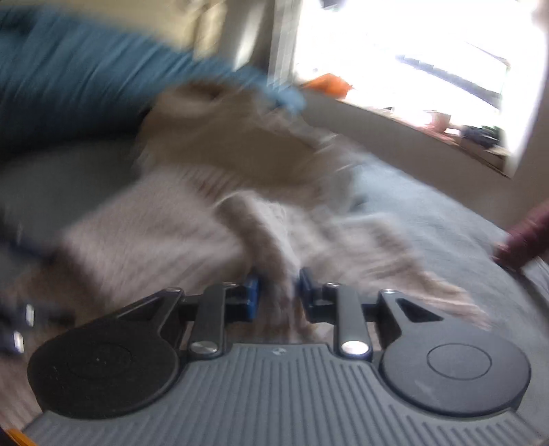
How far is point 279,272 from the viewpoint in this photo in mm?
132

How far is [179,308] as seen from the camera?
0.08 meters

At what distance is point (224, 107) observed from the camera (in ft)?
1.26

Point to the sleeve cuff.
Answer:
(275,240)

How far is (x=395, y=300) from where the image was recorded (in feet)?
0.27

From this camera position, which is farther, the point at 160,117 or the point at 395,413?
the point at 160,117

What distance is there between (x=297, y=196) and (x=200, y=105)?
0.24 metres

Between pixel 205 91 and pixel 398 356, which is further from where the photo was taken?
pixel 205 91

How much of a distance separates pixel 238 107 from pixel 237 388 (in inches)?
16.06

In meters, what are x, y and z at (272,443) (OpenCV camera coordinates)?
(-0.001, 0.039, 0.033)

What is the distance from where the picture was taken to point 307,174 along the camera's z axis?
1.166ft

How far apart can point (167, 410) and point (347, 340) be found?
0.155ft

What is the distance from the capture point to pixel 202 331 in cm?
6.6

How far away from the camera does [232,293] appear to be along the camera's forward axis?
0.323 ft

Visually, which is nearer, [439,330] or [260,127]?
[439,330]

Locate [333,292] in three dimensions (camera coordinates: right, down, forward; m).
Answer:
(0.021, 0.027, 0.096)

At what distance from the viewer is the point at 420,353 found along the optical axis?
5.0 centimetres
